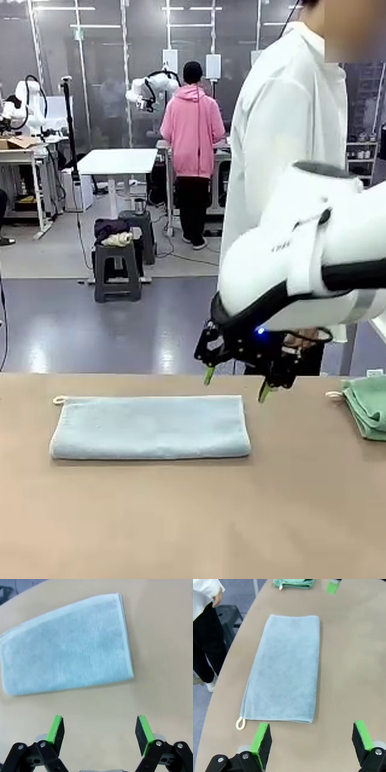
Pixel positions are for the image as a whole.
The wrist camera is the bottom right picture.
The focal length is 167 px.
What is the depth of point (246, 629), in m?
0.499
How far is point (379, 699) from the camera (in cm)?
41.4
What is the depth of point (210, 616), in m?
0.651
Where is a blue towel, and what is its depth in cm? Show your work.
Pixel: (285, 670)
Opposite edges: (250, 670), (317, 676)
Span in the image = sqrt((317 - 250)^2 + (676 - 670)^2) = 67 px
Real span: about 18.0 cm
Distance from the camera = focal length * real span / span in the image = 167 * 18.0 / 67 = 44.9 cm
